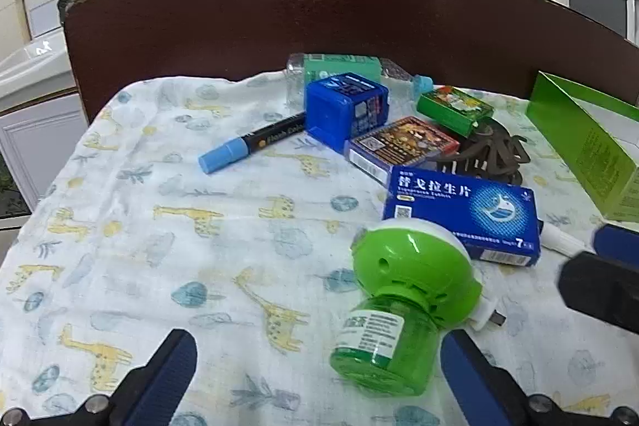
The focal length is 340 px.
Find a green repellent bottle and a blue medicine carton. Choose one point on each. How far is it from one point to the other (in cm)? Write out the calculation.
Green repellent bottle: at (415, 270), depth ≈ 13.9 cm
Blue medicine carton: at (347, 105), depth ≈ 24.4 cm
Gap across the image ≈ 11.8 cm
Depth gap = 24.4 - 13.9 = 10.5 cm
Total distance = sqrt(gap across the image^2 + depth gap^2) = sqrt(11.8^2 + 10.5^2) = 15.8 cm
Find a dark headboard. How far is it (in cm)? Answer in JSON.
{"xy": [233, 18], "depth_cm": 28.7}
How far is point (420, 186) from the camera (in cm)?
21.3
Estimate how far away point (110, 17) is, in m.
0.258
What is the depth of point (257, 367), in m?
0.155
